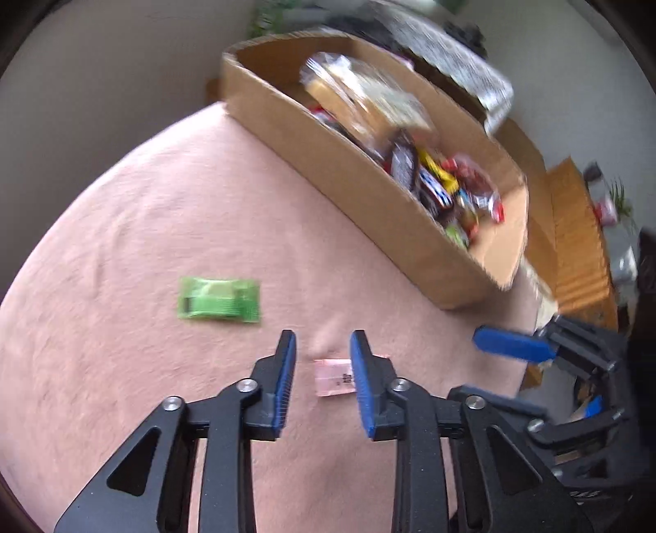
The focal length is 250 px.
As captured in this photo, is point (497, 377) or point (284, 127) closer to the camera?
point (284, 127)

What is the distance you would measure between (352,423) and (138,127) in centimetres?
74.3

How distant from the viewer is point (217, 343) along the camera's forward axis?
0.434ft

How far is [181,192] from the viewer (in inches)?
5.95

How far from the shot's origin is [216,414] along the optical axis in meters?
0.062

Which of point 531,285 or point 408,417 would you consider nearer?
point 408,417

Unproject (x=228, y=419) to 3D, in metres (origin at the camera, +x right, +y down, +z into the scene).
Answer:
(-0.027, 0.043, 0.061)

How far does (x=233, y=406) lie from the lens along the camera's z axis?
2.61 inches

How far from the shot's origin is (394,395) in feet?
0.243

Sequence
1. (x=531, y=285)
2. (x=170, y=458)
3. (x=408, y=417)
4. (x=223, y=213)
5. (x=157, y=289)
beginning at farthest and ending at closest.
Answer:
1. (x=531, y=285)
2. (x=223, y=213)
3. (x=157, y=289)
4. (x=408, y=417)
5. (x=170, y=458)

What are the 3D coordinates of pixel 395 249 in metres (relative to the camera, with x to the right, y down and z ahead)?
(0.049, -0.015, 0.164)

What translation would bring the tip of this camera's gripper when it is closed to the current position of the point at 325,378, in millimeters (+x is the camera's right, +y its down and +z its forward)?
(2, 29, 14)

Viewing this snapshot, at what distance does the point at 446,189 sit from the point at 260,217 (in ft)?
0.496

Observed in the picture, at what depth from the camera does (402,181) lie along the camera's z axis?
155 millimetres

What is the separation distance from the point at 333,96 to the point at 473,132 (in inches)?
6.09

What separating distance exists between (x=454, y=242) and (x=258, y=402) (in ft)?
0.378

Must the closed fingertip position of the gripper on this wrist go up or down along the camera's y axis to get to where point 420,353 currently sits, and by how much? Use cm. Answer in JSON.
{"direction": "down", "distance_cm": 2.4}

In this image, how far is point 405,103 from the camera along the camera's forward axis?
17.4 cm

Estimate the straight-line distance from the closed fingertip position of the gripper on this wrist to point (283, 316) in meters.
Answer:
0.031

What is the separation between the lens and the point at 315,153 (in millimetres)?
142

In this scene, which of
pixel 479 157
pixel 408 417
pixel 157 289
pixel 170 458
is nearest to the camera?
pixel 170 458

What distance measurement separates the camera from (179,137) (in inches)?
6.47

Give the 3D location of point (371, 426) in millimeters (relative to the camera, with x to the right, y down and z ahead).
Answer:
(15, 47, 66)

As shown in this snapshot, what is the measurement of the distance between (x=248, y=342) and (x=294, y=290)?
0.043m

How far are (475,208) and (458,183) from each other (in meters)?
0.033

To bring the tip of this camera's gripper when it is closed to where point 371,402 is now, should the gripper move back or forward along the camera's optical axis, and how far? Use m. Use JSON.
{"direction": "back", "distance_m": 0.057}

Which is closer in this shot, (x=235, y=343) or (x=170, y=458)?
(x=170, y=458)
